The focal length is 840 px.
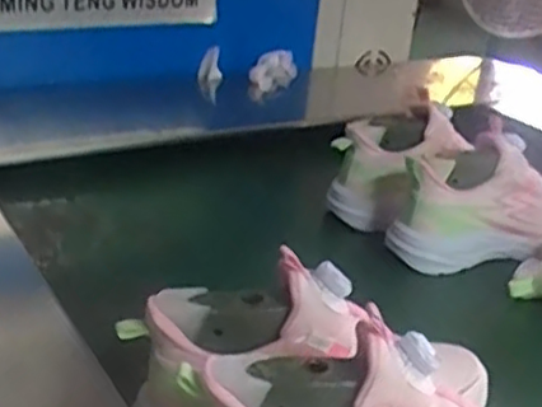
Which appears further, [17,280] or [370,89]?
[370,89]

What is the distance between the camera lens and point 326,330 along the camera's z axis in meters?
0.57

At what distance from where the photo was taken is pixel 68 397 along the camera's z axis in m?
1.40

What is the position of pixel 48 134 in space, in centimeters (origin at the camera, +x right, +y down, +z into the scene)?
(-33.5, -10.5, 126.3)

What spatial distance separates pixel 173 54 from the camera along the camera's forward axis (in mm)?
1247

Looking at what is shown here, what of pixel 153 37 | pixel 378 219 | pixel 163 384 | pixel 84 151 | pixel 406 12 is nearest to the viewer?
pixel 163 384

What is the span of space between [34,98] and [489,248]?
69.4 cm

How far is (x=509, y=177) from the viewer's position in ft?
2.87

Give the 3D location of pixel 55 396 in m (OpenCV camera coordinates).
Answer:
(-0.358, 0.320, 1.379)

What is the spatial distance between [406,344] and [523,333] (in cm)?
37.0

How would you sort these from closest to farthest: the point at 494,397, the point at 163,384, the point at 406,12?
the point at 163,384
the point at 494,397
the point at 406,12

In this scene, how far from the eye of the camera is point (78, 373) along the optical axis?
137.8cm

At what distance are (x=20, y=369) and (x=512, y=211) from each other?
814mm

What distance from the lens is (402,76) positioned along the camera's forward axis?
1.47m

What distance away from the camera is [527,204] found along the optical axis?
88.9 cm

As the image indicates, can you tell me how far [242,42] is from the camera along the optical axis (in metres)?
1.28

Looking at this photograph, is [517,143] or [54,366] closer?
[517,143]

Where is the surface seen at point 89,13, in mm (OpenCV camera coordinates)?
(-249, -261, 1157)

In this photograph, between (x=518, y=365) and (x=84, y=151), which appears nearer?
(x=518, y=365)

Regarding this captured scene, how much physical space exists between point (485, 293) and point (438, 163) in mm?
141

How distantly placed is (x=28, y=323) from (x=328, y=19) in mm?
658

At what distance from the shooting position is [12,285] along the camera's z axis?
1180 mm

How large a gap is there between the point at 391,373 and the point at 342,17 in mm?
939
